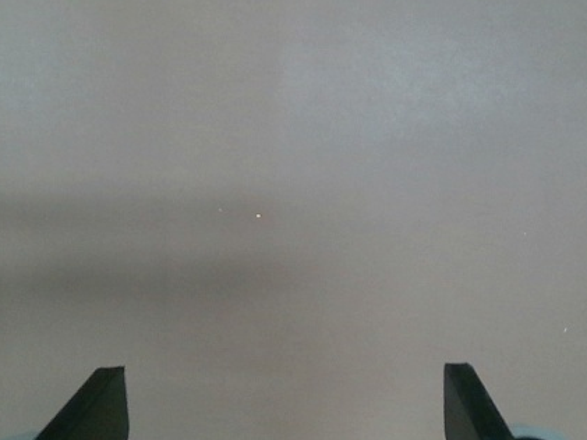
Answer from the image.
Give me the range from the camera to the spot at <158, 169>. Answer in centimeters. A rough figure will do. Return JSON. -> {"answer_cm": 64}
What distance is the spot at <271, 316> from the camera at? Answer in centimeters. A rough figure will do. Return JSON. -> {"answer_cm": 66}
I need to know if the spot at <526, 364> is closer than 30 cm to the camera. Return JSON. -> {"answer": false}
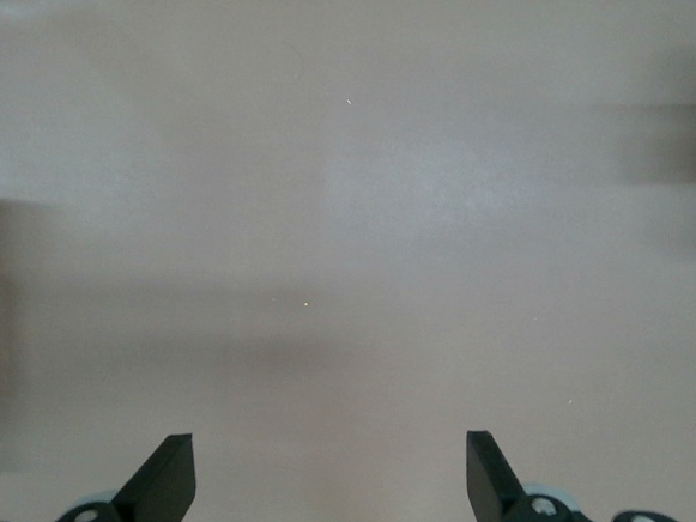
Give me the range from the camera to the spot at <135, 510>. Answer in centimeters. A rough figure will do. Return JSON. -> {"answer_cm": 11}
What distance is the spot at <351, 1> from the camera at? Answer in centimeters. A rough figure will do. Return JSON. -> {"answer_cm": 61}
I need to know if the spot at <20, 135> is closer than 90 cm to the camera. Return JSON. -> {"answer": true}
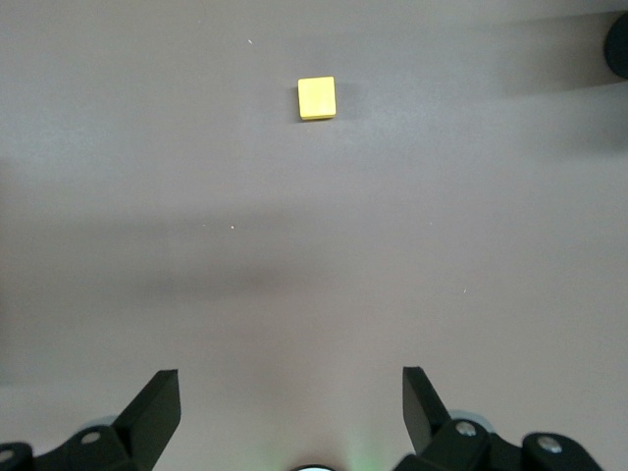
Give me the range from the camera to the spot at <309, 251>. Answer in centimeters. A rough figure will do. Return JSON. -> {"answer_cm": 61}
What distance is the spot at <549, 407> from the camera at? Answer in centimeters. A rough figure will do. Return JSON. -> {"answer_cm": 66}
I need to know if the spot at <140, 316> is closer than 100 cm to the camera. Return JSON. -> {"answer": true}
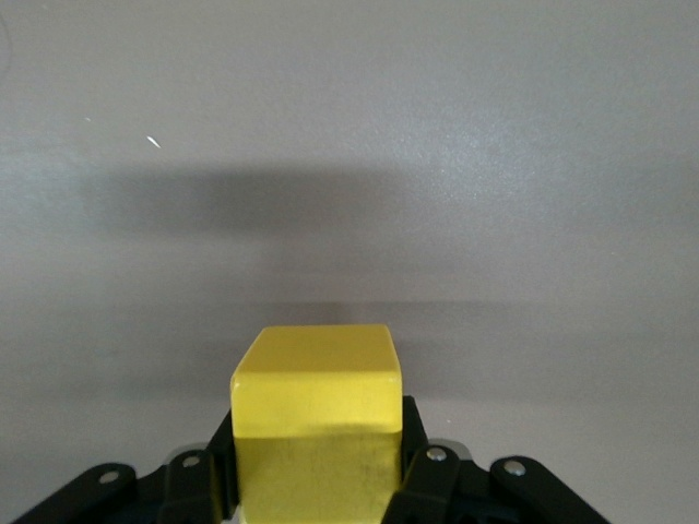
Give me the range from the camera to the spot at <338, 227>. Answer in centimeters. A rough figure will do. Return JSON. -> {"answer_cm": 20}
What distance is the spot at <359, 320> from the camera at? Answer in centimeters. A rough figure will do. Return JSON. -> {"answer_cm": 21}
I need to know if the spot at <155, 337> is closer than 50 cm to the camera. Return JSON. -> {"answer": true}
